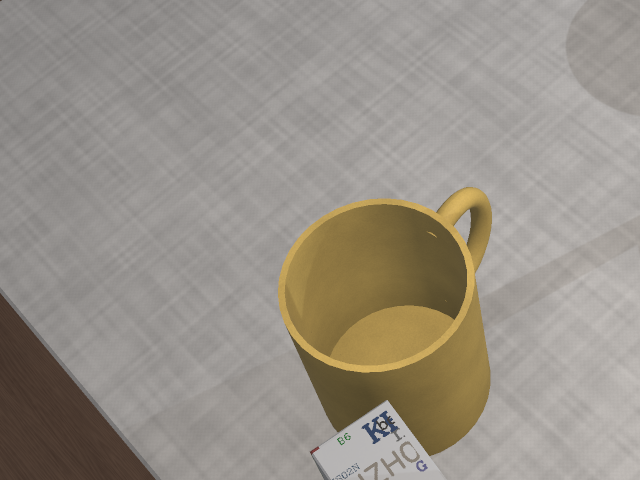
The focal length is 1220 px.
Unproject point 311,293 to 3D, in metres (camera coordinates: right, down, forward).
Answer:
(-0.004, 0.024, 0.560)

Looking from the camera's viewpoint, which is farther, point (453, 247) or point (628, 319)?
point (628, 319)

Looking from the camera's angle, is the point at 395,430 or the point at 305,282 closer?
the point at 395,430

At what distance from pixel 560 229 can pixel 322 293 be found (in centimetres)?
13.6

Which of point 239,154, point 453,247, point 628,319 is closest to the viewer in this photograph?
point 453,247

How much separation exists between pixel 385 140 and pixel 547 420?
186mm

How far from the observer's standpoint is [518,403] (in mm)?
580

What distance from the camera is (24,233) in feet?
2.25

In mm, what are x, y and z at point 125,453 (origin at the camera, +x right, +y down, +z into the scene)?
(-259, 285, 1632)

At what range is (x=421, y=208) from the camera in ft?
1.74

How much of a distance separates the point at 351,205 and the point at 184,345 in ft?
0.47

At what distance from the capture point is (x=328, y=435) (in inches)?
23.20

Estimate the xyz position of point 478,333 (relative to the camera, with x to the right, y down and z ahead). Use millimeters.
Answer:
(69, 41, 530)

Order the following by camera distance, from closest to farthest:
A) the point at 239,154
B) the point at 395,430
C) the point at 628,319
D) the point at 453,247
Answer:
the point at 395,430 < the point at 453,247 < the point at 628,319 < the point at 239,154

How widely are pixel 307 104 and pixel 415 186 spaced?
8.7cm

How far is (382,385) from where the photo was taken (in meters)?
0.50

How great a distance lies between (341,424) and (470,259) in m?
0.11

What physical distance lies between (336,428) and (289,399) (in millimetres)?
32

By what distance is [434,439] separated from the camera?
0.56 meters

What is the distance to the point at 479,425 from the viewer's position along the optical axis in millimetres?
578

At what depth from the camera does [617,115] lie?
65.4cm

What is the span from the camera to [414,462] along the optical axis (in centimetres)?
47.6

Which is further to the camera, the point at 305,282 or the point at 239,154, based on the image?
the point at 239,154
